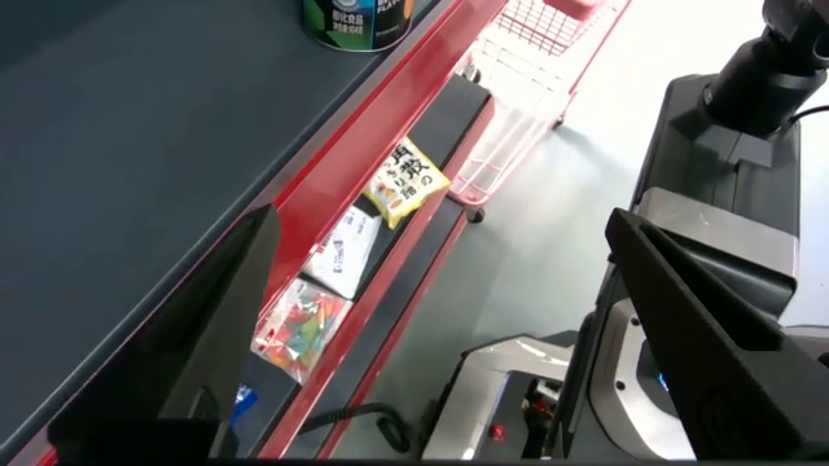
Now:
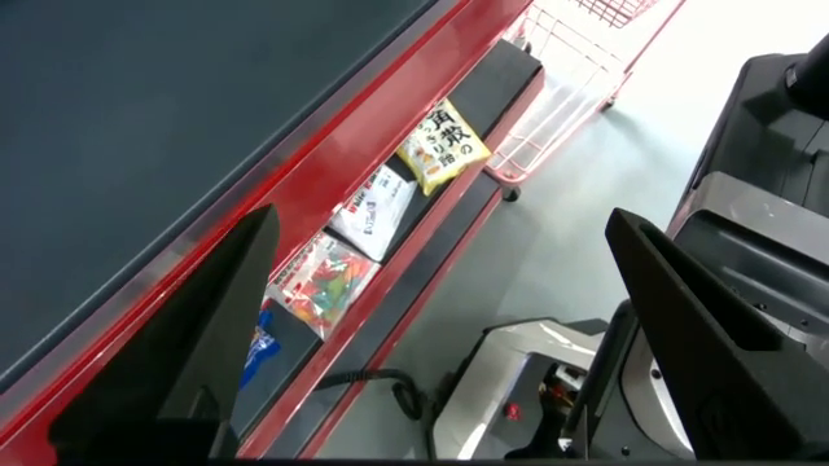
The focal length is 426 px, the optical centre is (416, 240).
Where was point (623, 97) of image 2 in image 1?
[571, 115]
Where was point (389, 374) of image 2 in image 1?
[372, 409]
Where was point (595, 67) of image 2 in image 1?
[541, 89]
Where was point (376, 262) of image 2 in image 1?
[348, 299]
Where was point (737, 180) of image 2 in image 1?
[673, 193]
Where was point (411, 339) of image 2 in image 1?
[391, 370]
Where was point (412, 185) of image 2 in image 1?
[377, 220]
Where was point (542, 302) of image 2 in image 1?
[515, 319]
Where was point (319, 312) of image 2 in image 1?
[294, 356]
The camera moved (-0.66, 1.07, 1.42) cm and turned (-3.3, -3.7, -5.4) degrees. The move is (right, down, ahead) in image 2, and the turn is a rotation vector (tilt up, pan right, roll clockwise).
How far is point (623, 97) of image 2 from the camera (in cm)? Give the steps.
Same point in image 1: (571, 115)
Lens distortion: small
With the camera's turn undone = (571, 115) rotated by (3.3, 3.7, 5.4) degrees = (619, 101)
Shift in x = 619 - 623 = -4 px, too small to triangulate
Depth by eye: about 151.4 cm
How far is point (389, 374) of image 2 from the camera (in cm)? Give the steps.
Same point in image 1: (372, 409)
Lens distortion: small
With the camera's turn undone = (372, 409) rotated by (3.3, 3.7, 5.4) degrees = (386, 377)
Shift in x = 386 - 389 = -3 px, too small to triangulate
Depth by eye: about 99.7 cm
